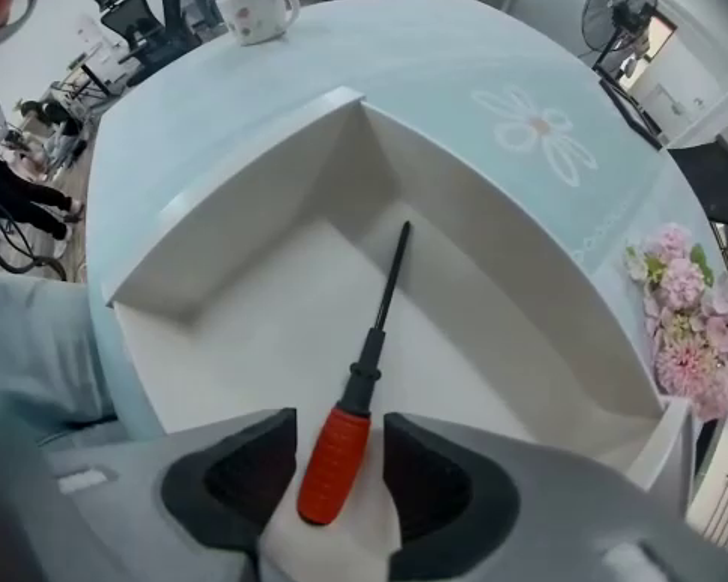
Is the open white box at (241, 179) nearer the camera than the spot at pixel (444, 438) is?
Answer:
No
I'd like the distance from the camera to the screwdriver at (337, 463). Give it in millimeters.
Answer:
Approximately 86 mm
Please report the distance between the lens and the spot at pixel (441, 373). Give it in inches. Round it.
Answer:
Approximately 5 in
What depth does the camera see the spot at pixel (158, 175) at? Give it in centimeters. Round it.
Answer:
Approximately 16 cm
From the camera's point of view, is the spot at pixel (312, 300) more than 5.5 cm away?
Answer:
Yes
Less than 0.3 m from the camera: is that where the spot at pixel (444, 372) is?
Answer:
Yes
